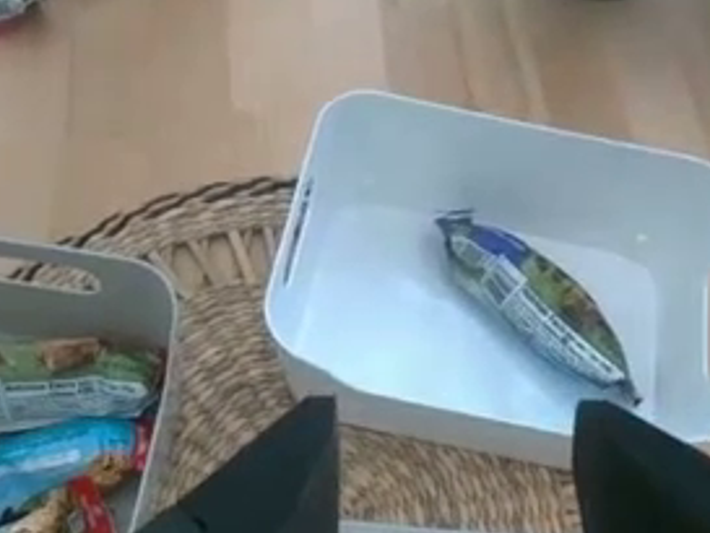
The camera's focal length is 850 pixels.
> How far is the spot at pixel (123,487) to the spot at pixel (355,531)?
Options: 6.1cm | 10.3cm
10.3cm
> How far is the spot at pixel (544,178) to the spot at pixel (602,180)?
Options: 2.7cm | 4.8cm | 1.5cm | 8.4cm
2.7cm
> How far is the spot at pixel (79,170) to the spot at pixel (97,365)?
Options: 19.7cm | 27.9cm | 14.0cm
14.0cm
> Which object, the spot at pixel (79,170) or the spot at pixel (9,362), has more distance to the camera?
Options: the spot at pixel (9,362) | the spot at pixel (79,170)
the spot at pixel (79,170)
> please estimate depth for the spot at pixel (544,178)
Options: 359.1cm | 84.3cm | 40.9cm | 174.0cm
40.9cm
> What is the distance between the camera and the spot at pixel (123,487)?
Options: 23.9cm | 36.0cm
36.0cm
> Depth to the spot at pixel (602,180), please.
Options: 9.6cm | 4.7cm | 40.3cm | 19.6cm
40.3cm
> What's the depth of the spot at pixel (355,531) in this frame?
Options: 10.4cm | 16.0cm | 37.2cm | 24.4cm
37.2cm
